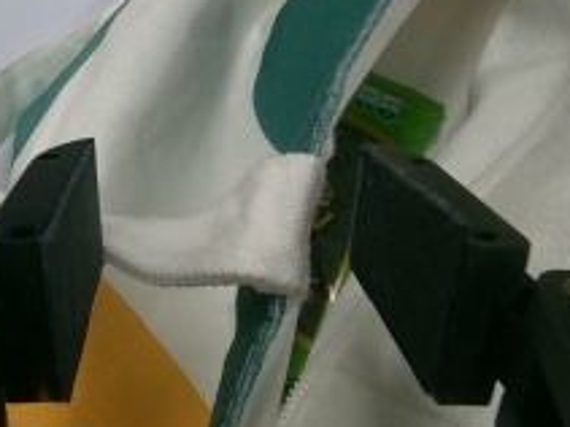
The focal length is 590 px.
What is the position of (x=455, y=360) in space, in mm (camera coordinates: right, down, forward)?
(23, 21, 88)

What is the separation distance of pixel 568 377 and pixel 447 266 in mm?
22

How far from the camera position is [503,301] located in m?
0.085

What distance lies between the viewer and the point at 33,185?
0.088 metres

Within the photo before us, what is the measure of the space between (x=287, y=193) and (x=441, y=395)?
3.8 centimetres

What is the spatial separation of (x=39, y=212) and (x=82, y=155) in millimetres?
21

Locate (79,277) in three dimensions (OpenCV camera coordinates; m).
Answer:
(-0.033, 0.010, 0.091)

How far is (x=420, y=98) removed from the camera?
0.881 feet

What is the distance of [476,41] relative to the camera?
0.968 ft

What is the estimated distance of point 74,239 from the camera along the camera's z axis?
0.292ft

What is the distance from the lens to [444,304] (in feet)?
0.284

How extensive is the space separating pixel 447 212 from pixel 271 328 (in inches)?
1.25

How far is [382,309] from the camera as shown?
10.5cm

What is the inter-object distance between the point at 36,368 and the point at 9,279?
0.045ft

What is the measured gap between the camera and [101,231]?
0.373 ft

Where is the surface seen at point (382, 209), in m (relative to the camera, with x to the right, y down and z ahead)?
(0.016, -0.001, 0.106)

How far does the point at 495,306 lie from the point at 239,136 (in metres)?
0.176

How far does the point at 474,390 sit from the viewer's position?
0.296 ft
